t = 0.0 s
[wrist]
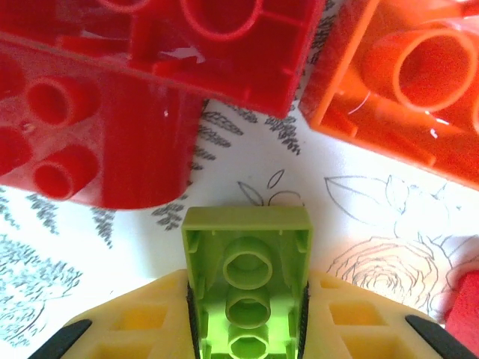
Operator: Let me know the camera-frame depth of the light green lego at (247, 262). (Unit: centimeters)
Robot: About 7.9 centimetres
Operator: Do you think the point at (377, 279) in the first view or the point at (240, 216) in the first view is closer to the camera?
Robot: The point at (240, 216) in the first view
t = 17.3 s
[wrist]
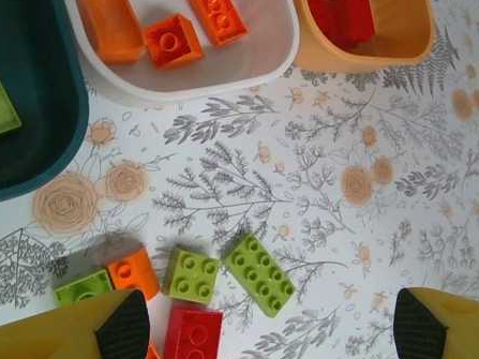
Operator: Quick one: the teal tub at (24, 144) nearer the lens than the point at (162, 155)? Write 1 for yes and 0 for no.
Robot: 1
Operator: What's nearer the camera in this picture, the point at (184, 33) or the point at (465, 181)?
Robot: The point at (184, 33)
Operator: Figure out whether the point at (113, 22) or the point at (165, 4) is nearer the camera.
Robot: The point at (113, 22)
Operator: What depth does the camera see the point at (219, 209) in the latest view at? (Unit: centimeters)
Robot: About 33.5 centimetres
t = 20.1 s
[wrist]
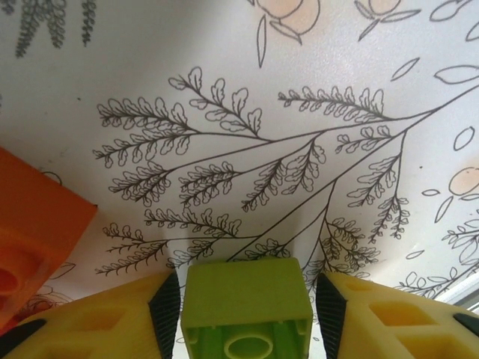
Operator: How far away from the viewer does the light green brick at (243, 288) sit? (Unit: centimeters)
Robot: About 7.5 centimetres
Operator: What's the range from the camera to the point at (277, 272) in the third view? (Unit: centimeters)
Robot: About 7.9 centimetres
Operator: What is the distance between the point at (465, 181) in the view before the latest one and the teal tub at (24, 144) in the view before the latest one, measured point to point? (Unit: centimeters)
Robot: About 46.1 centimetres
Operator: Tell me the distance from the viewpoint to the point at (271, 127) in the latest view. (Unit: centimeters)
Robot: About 6.8 centimetres
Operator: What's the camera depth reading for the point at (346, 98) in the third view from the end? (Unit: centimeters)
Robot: About 6.9 centimetres
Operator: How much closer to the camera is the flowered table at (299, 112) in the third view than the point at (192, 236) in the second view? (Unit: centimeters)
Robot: 25.5 centimetres
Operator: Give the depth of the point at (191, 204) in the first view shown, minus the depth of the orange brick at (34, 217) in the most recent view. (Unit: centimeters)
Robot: 2.5 centimetres
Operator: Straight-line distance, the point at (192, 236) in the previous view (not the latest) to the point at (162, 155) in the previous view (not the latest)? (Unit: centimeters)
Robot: About 6.5 centimetres
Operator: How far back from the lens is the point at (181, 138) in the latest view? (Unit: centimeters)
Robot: About 6.9 centimetres
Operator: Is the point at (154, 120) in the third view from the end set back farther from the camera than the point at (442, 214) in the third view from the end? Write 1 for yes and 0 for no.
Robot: 0
